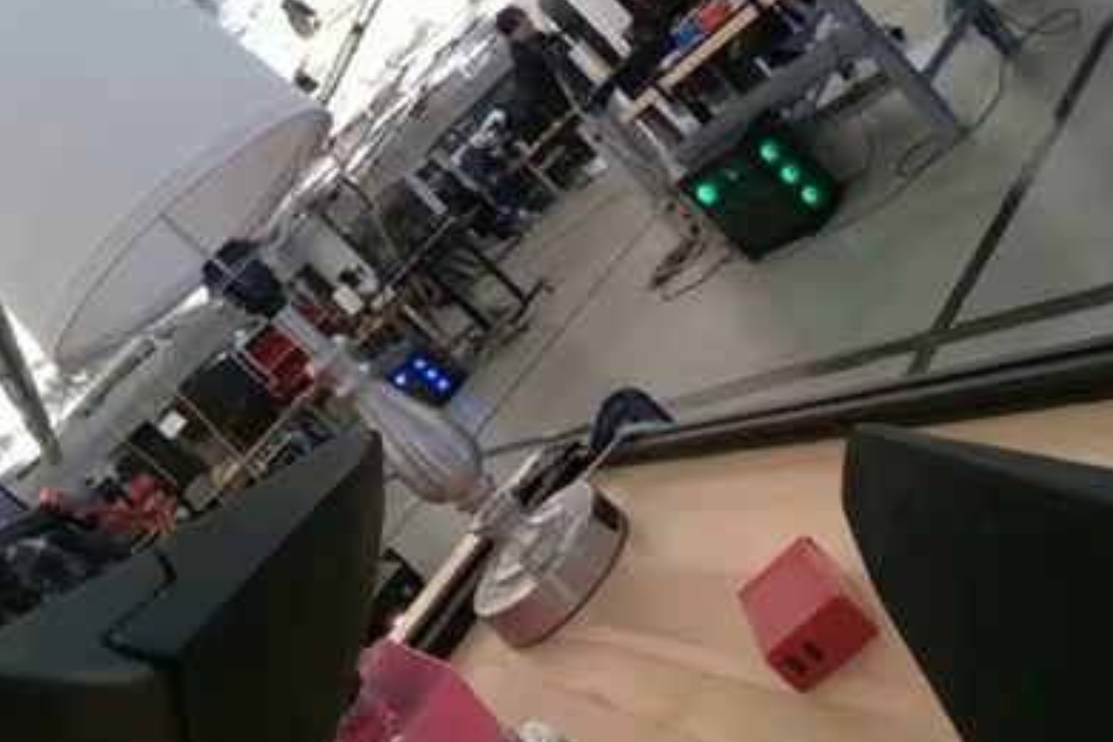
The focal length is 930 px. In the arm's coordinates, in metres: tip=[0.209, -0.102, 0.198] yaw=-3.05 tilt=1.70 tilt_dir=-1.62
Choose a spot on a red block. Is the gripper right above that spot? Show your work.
Red block: at (811, 626)
Going straight down, the gripper lands: below the image
Gap right in the image ~ -0.041 m
Gap up in the image ~ 0.261 m
Image right, in the arm's axes = (cos(yaw), sin(yaw)) = (cos(-3.05), sin(-3.05)) = (-0.996, -0.091)
Image up, in the arm's axes = (-sin(yaw), cos(yaw)) = (0.091, -0.996)
Move = gap right * image right + gap up * image up = -0.041 * (-0.996, -0.091) + 0.261 * (0.091, -0.996) = (0.065, -0.256) m
Target = tip + move = (0.209, -0.102) + (0.065, -0.256) = (0.274, -0.358) m
Length of the move = sqrt(0.065**2 + (-0.256)**2) = 0.264 m
Lined up (within 0.02 m)? 0.264 >= 0.02, so no
